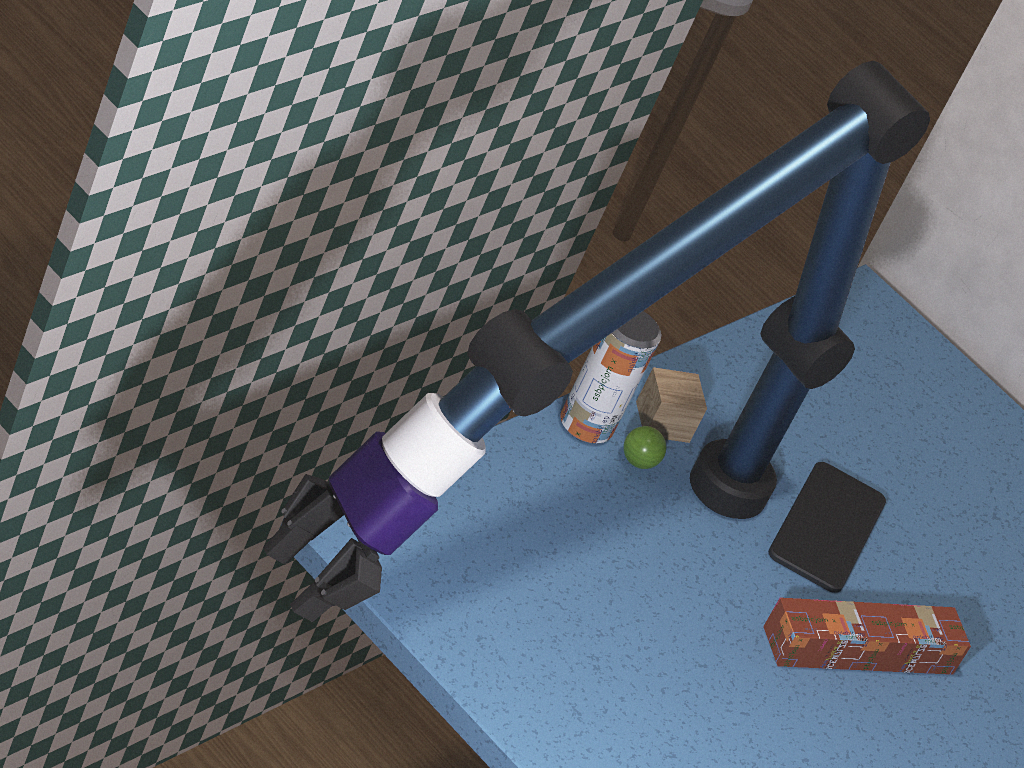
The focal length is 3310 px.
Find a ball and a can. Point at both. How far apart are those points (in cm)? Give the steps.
Ball: pixel (644, 447), depth ≈ 303.8 cm
Can: pixel (610, 380), depth ≈ 300.9 cm
Difference in the image plane ≈ 6.9 cm
Depth difference = 303.8 − 300.9 = 2.9 cm
Distance = √(difference in the image plane² + depth difference²) = √(6.9² + 2.9²) = 7.5 cm
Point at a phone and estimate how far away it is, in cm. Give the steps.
Pixel: (827, 527)
Edges: (792, 507), (863, 546)
Apparent span = √((863 − 792)² + (546 − 507)²) = 81 px
Physical span ≈ 7.5 cm
Depth = focal length × physical span / apparent span = 3310 × 7.5 / 81 = 306.5 cm
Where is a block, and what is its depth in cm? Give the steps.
Pixel: (672, 403)
Edges: (643, 387), (702, 417)
Apparent span = √((702 − 643)² + (417 − 387)²) = 66 px
Physical span ≈ 6.3 cm
Depth = focal length × physical span / apparent span = 3310 × 6.3 / 66 = 316.0 cm
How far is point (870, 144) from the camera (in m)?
2.70
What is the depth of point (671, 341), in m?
4.76
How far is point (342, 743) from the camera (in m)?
4.00
